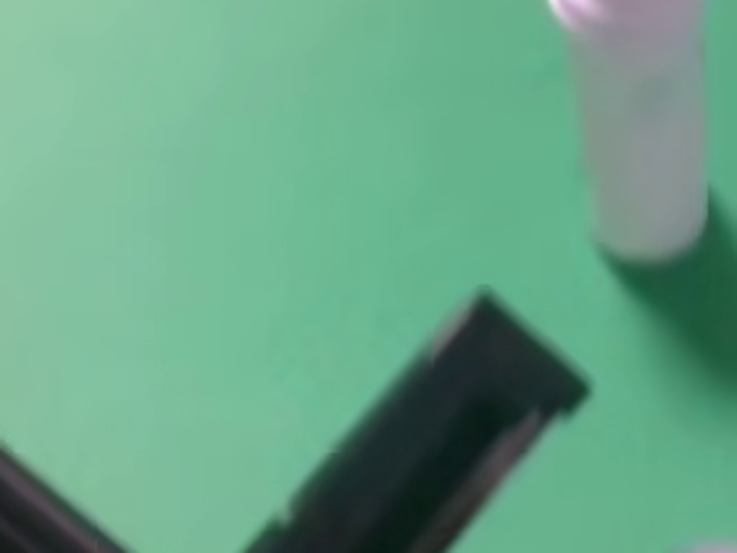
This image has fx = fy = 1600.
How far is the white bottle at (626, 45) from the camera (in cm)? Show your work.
Real size ≈ 3.4 cm
Edges: (567, 46), (704, 45)
Size in pixels = √((704 - 567)² + (46 - 45)²) = 137 px
Depth = focal length · real size / size in pixels = 1600 · 3.4 / 137 = 39.7 cm
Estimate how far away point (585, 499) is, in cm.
44.0
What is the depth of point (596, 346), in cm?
46.2
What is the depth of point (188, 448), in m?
0.45
